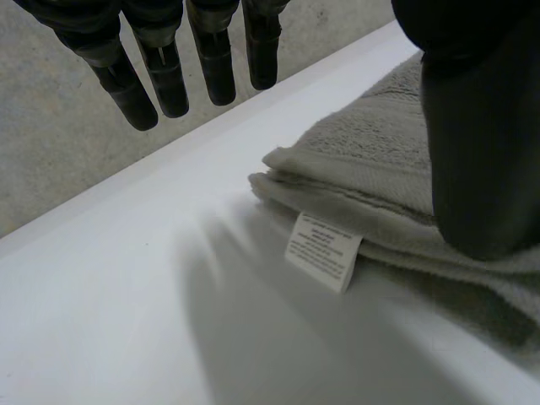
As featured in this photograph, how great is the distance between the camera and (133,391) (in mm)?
185

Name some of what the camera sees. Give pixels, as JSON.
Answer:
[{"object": "folded towel", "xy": [370, 160]}]

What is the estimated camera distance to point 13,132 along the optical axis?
0.521 metres

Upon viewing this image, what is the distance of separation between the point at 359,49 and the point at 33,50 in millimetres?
546

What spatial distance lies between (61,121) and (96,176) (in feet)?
0.345

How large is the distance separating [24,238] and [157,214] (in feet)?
0.922

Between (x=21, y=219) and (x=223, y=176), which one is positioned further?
(x=21, y=219)

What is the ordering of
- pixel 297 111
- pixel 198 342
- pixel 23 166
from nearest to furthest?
pixel 198 342
pixel 297 111
pixel 23 166

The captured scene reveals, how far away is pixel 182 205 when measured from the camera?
349mm

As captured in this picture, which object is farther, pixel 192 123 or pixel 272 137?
pixel 192 123

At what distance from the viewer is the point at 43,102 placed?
0.524 m

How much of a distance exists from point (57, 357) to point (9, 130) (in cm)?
45.3

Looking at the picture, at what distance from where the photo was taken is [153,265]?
10.87 inches

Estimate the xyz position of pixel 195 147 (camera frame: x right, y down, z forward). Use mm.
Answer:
(-117, -90, 513)

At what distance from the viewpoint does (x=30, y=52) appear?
1.636ft

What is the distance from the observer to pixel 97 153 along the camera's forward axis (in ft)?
1.890

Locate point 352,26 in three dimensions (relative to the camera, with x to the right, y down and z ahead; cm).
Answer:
(16.9, -37.1, 68.2)

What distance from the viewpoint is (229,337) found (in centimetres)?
19.1
